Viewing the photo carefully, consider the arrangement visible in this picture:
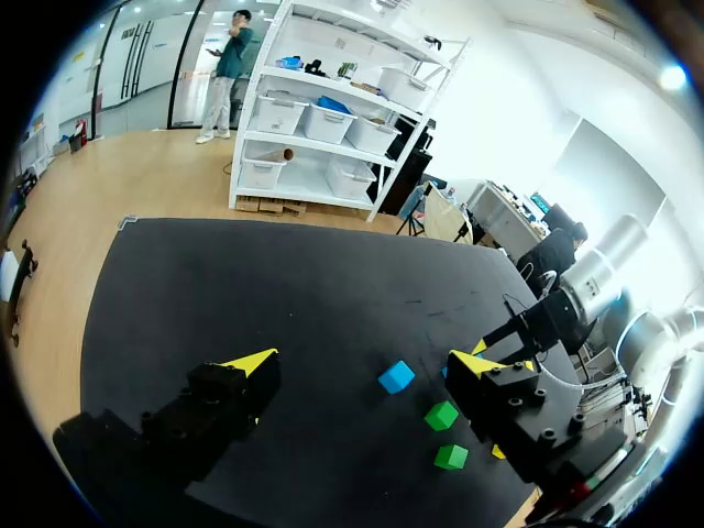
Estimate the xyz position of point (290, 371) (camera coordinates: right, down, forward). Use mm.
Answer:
(-85, 122, 249)

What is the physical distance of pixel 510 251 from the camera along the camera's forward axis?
2822mm

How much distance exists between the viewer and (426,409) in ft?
0.913

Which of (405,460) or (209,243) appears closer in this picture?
(405,460)

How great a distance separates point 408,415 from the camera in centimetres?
26.5

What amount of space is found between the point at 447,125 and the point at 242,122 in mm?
1970

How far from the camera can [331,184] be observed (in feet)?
5.665

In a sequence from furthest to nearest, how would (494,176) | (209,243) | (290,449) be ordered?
(494,176) > (209,243) > (290,449)

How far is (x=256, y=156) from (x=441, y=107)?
1.804 meters

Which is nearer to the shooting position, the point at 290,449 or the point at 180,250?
the point at 290,449

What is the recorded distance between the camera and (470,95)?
1.731m

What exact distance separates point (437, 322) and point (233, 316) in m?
0.338

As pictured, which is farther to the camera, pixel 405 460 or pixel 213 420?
pixel 405 460

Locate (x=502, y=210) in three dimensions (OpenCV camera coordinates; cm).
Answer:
(205.5, -86.0, 289.4)

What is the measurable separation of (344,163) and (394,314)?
163.8 cm

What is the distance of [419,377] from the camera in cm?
31.2

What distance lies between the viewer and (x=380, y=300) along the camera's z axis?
1.260 feet

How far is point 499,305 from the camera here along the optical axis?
1.795 ft

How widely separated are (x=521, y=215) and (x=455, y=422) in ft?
8.965

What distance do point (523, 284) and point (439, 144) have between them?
78.95 inches

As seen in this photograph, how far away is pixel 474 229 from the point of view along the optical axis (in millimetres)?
2526

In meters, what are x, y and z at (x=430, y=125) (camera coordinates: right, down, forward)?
(0.604, -1.268, 1.710)

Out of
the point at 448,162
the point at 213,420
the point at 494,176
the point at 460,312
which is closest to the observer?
the point at 213,420
